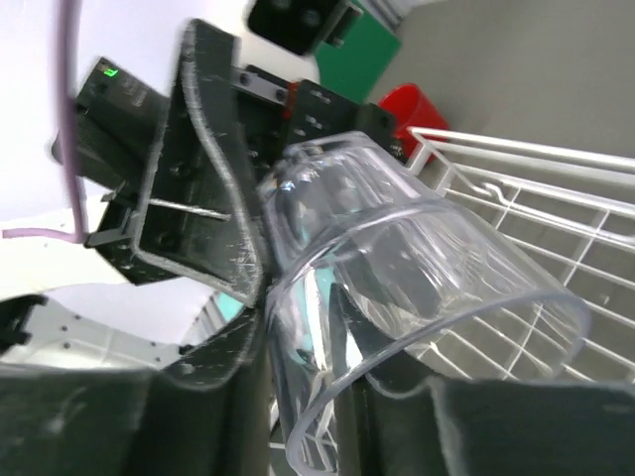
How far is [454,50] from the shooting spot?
628 mm

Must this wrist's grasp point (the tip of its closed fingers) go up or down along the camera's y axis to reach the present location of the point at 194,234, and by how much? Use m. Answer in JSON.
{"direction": "up", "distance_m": 0.023}

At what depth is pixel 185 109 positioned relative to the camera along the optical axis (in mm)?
155

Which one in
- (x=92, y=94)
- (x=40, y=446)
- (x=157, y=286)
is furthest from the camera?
(x=157, y=286)

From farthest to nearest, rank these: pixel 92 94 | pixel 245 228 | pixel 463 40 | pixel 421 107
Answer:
pixel 463 40
pixel 421 107
pixel 92 94
pixel 245 228

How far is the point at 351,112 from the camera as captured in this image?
0.210 m

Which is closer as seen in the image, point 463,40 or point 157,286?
point 463,40

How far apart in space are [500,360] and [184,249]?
336 mm

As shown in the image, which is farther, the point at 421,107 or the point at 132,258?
the point at 421,107

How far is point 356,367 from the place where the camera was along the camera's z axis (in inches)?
2.98

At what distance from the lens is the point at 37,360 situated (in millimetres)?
413

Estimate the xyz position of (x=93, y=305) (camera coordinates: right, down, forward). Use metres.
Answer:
(-0.456, 0.132, 0.786)

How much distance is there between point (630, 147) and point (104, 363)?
623mm

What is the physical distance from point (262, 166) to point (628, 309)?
325mm

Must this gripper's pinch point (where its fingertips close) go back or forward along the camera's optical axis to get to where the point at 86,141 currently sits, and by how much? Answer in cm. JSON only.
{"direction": "forward", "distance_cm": 6.7}

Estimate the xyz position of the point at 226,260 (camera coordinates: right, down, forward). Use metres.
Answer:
(-0.031, 0.007, 0.134)

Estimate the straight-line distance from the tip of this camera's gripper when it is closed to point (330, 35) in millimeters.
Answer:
143

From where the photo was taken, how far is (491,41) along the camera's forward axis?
1.886 ft

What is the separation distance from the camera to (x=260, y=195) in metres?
0.130

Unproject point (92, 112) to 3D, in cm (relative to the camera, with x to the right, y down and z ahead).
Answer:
(-12.0, -6.9, 20.6)

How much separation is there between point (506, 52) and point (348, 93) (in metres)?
0.293

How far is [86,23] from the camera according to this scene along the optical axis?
2.031 ft

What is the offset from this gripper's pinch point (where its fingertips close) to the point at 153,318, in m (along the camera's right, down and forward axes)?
(-0.357, 0.150, 0.702)

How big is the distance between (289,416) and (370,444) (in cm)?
5.9

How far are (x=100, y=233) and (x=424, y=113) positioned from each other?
1.350ft

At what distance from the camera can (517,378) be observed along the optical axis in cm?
35.4

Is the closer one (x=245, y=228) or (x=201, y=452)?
(x=201, y=452)
